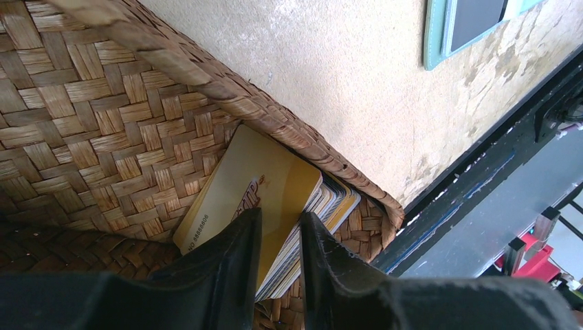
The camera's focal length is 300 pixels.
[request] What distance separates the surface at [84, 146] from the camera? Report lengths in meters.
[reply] 0.127 m
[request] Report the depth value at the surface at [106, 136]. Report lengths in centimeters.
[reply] 12.9 cm
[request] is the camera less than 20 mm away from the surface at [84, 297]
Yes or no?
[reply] No
